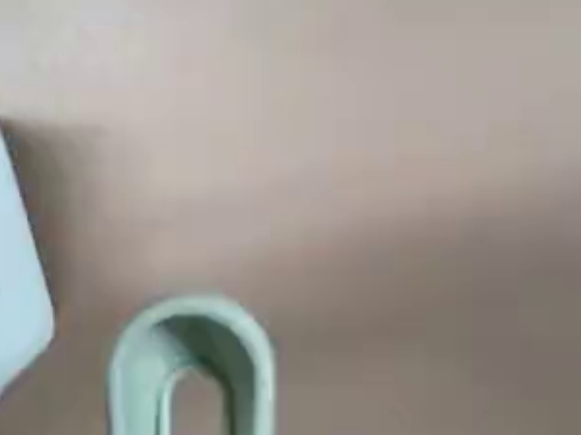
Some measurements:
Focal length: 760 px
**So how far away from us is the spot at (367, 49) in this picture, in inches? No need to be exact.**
The distance between the lens and the spot at (367, 49) is 17 inches.

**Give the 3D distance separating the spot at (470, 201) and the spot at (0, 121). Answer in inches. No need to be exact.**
Taking depth into account, the spot at (470, 201) and the spot at (0, 121) are 11 inches apart.

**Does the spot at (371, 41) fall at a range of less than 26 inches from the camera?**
yes

